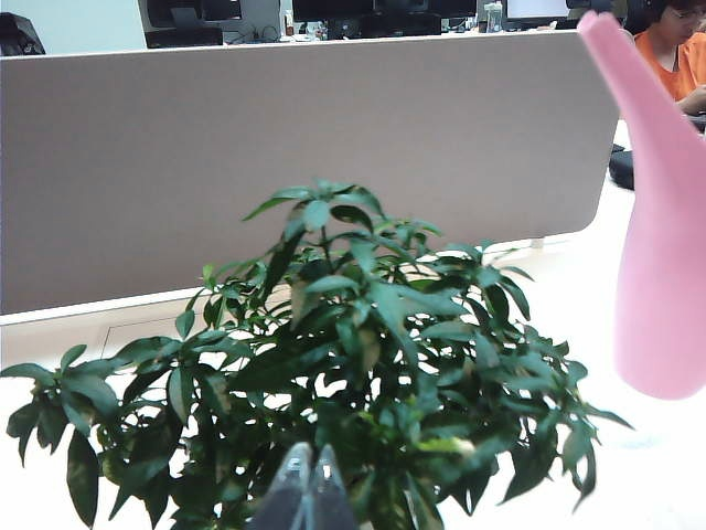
Relative to the camera, the surface at (91,352) sits at a depth of 65.0 centimetres.
The camera's distance to the surface at (565,115) comes out to 76.0 centimetres.
The surface at (248,59) appears at a camera distance of 61.0 centimetres.
From the viewpoint of this photo, the surface at (479,204) is 80.0 centimetres away.
From the lens, the surface at (92,141) is about 61.1 centimetres away.
The straight-line distance between the surface at (92,141) and the surface at (496,494) is 59.6 centimetres.
Of the surface at (198,339) and the surface at (496,494), the more remote from the camera is the surface at (496,494).
